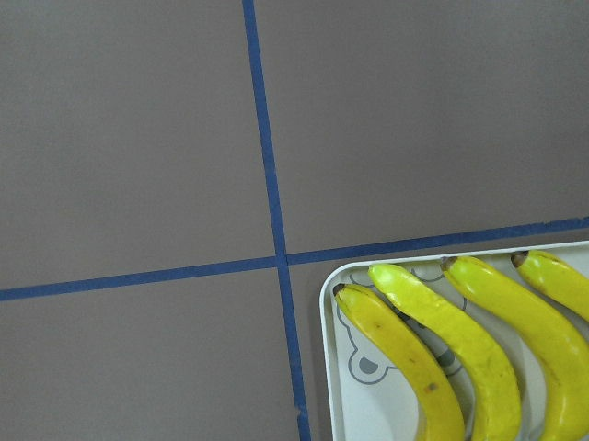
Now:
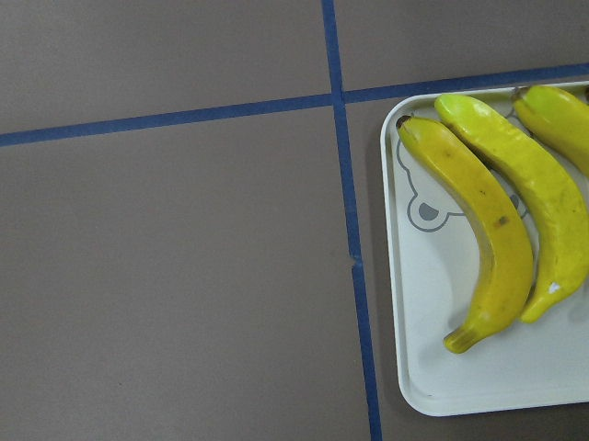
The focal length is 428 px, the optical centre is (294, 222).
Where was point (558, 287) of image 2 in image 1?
out of view
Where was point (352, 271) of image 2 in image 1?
[297, 420]
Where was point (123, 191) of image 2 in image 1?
[83, 346]
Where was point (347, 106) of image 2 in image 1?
[290, 267]
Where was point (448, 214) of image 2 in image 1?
[387, 368]
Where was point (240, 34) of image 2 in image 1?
[192, 204]
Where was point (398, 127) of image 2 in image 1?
[334, 294]
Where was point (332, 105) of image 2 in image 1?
[277, 267]
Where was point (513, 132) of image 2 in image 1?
[439, 304]
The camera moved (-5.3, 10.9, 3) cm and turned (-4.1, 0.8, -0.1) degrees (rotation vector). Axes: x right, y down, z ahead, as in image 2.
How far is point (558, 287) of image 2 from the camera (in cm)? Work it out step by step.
Same point in image 1: out of view, so can't triangulate
Depth by eye ≈ 34.0 cm
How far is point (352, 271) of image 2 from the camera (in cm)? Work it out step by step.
Same point in image 1: (297, 420)
Lens distortion: small
Corrected for the turn = (297, 420) rotated by (4.1, -0.8, 0.1) degrees = (291, 384)
Parallax in y = 384 − 271 = 113 px
Pixels from centre = 384 − 222 = 162 px
Depth = (focal length × move down − pixels from centre × move ahead) / parallax = (428 × 10.9 − 162 × 3) / 113 = (4665.2 − 486) / 113 = 4179.2 / 113 = 37.0 cm
